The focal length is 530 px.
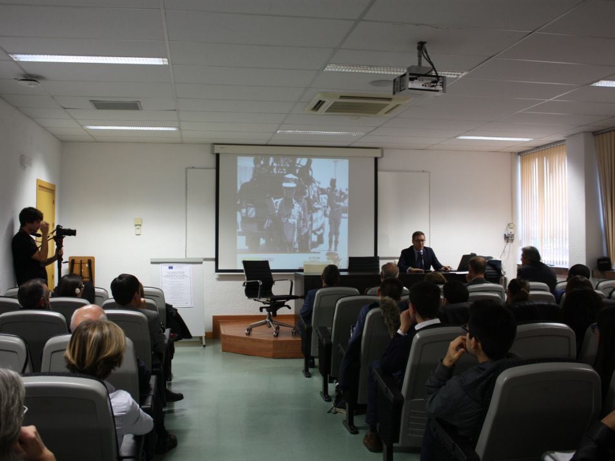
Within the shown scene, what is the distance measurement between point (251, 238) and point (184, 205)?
121 centimetres

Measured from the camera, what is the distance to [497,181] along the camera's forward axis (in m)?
9.59

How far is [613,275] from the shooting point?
7.37 metres

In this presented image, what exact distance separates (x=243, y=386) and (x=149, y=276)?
3760mm

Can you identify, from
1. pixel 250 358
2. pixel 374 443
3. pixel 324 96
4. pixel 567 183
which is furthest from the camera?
pixel 567 183

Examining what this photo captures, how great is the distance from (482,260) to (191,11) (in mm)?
3502

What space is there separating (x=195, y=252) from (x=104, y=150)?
7.03 ft

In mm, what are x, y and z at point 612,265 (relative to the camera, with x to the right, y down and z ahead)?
(4275, 495, 7573)

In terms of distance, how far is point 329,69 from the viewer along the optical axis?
4689mm

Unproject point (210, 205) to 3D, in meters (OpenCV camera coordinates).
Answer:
(-1.57, -0.41, 8.62)

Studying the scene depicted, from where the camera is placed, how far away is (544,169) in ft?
29.0

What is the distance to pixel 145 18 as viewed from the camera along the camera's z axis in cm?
353

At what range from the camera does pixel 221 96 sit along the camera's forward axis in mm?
5595

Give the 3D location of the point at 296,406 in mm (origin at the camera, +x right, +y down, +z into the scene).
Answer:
(-95, 1515, 4593)

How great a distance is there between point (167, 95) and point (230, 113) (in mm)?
1015

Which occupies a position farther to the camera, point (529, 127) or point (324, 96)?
point (529, 127)

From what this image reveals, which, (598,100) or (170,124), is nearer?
(598,100)

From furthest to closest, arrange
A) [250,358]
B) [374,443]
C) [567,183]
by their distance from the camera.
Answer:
[567,183]
[250,358]
[374,443]

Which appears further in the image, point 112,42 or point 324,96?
point 324,96

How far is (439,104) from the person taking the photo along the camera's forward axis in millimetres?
6006

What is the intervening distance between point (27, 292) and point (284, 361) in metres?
3.44

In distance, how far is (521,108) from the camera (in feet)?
20.3

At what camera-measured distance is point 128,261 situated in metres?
8.39
